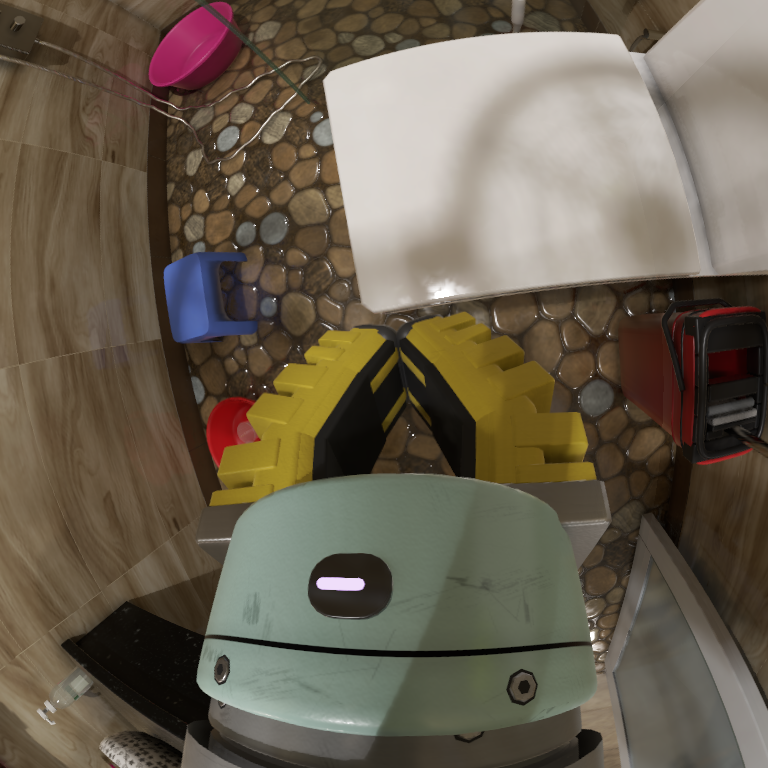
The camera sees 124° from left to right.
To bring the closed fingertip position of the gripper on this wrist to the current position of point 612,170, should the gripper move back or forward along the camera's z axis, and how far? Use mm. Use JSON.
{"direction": "forward", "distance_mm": 190}

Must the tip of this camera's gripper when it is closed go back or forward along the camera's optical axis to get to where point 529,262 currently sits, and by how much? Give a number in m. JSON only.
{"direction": "forward", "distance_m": 0.244}

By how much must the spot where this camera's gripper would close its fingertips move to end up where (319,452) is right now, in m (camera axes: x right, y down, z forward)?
(-0.021, 0.018, -0.039)

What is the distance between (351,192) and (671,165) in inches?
16.43

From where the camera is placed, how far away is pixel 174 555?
887mm

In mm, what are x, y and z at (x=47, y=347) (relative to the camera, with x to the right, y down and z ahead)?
(-820, -89, 589)

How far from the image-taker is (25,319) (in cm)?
52.5

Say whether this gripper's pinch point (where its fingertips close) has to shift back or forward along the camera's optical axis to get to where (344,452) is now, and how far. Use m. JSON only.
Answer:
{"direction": "back", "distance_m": 0.028}

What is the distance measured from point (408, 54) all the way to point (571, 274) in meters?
0.365

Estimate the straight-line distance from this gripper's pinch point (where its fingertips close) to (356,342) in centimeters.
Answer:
2.1

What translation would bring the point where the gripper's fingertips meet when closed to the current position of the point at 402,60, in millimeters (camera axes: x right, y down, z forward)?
(18, -428, 217)

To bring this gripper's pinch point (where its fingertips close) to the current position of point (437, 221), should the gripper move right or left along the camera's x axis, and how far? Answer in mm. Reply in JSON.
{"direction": "right", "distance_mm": 55}

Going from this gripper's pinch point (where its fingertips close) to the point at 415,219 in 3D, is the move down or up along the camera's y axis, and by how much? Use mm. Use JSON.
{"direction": "up", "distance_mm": 189}

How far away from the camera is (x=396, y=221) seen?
1.277 ft

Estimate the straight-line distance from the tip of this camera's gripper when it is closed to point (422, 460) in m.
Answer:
0.861

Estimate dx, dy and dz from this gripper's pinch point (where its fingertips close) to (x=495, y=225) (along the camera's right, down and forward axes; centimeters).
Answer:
(12.0, -17.7, 24.4)

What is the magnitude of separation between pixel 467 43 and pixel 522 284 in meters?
0.348

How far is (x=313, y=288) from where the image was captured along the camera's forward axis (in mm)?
924

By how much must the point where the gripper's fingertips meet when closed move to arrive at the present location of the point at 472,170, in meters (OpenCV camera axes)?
(0.096, -0.245, 0.236)

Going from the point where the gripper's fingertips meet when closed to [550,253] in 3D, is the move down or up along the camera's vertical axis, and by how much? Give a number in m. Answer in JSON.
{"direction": "up", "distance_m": 0.144}
